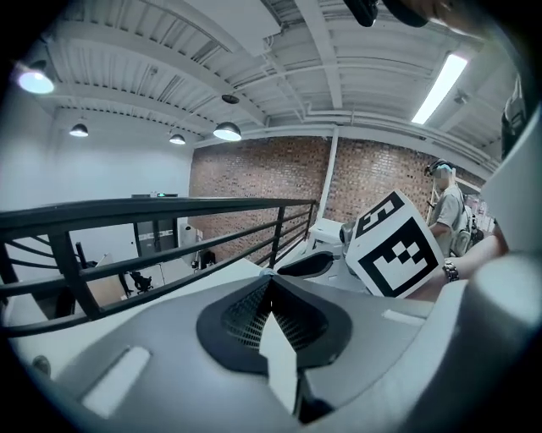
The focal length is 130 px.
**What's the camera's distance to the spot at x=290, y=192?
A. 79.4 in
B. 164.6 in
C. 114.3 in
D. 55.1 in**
C

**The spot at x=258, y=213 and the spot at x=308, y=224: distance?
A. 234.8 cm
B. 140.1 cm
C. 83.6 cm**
B

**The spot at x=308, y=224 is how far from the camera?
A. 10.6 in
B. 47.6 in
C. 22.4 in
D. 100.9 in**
D

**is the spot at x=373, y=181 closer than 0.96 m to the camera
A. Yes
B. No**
B

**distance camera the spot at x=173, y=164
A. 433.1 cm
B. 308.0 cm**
A

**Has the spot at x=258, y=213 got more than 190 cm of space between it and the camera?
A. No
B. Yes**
B

